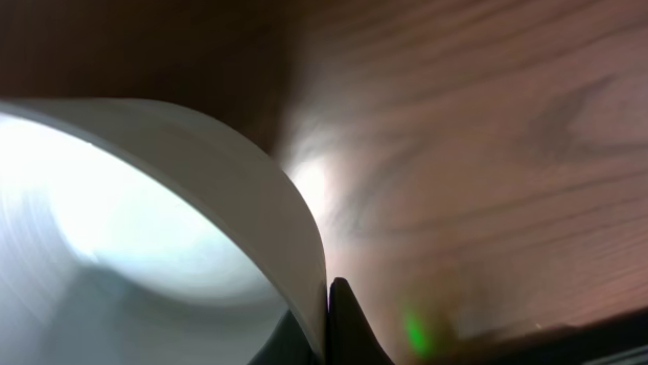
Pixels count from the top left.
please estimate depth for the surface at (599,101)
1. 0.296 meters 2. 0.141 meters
2.
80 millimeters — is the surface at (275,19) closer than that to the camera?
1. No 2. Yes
1.
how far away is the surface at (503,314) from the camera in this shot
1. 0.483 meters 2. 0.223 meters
2.
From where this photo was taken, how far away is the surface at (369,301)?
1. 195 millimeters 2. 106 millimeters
1.
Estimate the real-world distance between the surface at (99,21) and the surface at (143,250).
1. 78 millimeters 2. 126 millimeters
1.
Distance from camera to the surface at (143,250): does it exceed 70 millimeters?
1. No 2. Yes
2.
